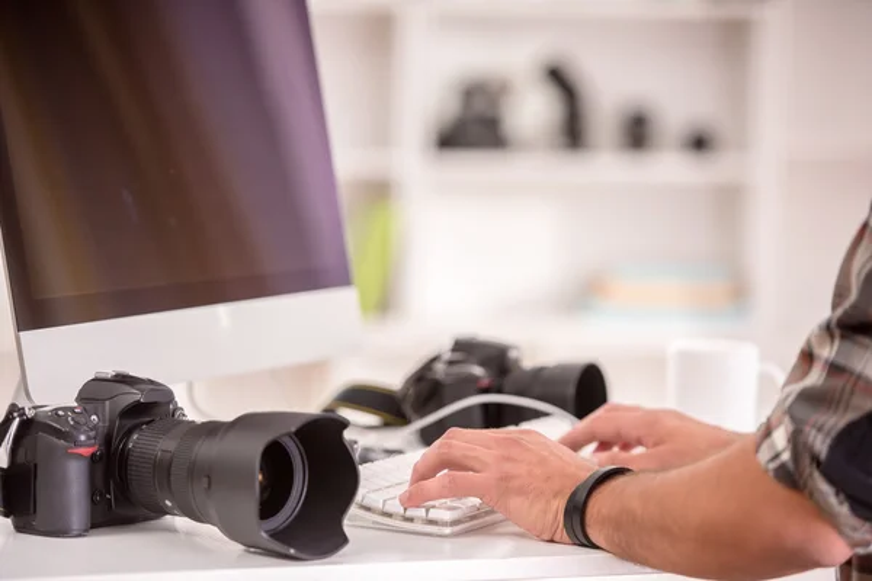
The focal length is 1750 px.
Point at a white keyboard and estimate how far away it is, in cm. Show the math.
Position in the image: (430, 513)
Endpoints: (346, 522), (570, 426)
Apparent size = sqrt((570 - 346)^2 + (522 - 426)^2) = 244 px
Real size: about 18.8 cm
Depth = focal length * real size / apparent size = 1750 * 18.8 / 244 = 134.8 cm
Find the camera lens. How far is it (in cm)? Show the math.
Position in the image: (246, 477)
Endpoints: (112, 456), (353, 494)
Apparent size = sqrt((353 - 112)^2 + (494 - 456)^2) = 244 px
Real size: about 17.9 cm
Depth = focal length * real size / apparent size = 1750 * 17.9 / 244 = 128.4 cm
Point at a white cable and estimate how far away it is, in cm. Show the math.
Position in the image: (478, 403)
Endpoints: (391, 430), (574, 416)
Apparent size = sqrt((574 - 391)^2 + (430 - 416)^2) = 184 px
Real size: about 16.8 cm
Depth = focal length * real size / apparent size = 1750 * 16.8 / 184 = 159.8 cm
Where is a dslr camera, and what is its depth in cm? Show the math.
Position in the image: (478, 381)
Endpoints: (327, 407), (603, 381)
Apparent size = sqrt((603 - 327)^2 + (407 - 381)^2) = 277 px
Real size: about 26.1 cm
Depth = focal length * real size / apparent size = 1750 * 26.1 / 277 = 164.9 cm
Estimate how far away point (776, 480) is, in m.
1.196
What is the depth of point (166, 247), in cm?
146.9
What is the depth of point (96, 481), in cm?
131.2
